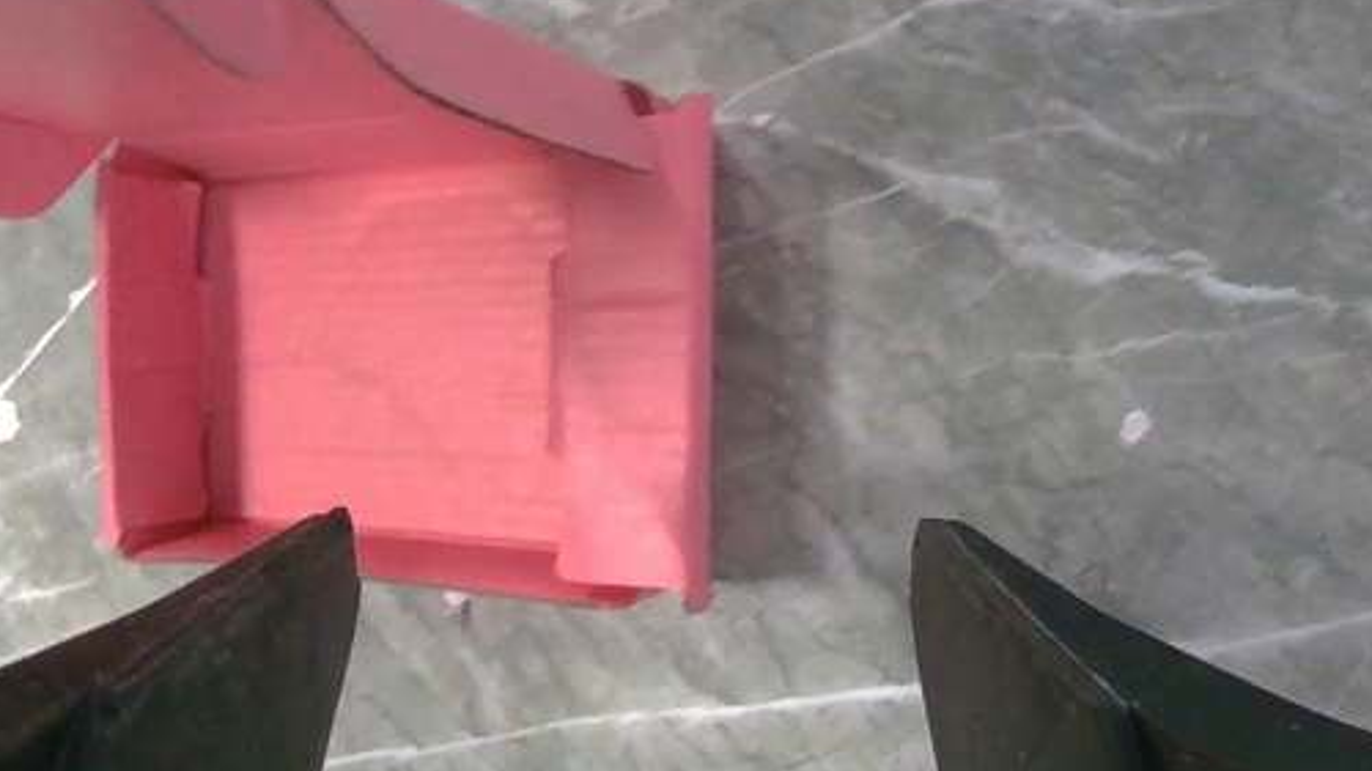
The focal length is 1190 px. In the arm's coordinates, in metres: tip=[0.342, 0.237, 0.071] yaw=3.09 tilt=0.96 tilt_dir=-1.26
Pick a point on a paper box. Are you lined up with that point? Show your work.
Paper box: pixel (412, 207)
Going straight down, the gripper lands at: (809, 506)
Error right in the picture ≈ -0.082 m
Error up in the picture ≈ 0.057 m
Picture right, in the arm's axes = (cos(yaw), sin(yaw)) = (cos(3.09), sin(3.09)) = (-0.999, 0.052)
Picture up, in the arm's axes = (-sin(yaw), cos(yaw)) = (-0.052, -0.999)
Move = error right × picture right + error up × picture up = -0.082 × (-0.999, 0.052) + 0.057 × (-0.052, -0.999) = (0.079, -0.061) m
New position = tip + move = (0.342, 0.237) + (0.079, -0.061) = (0.421, 0.176) m
Distance to move = √(0.079² + (-0.061)²) = 0.100 m
Lined up (within 0.02 m)? 0.100 ≥ 0.02, so no
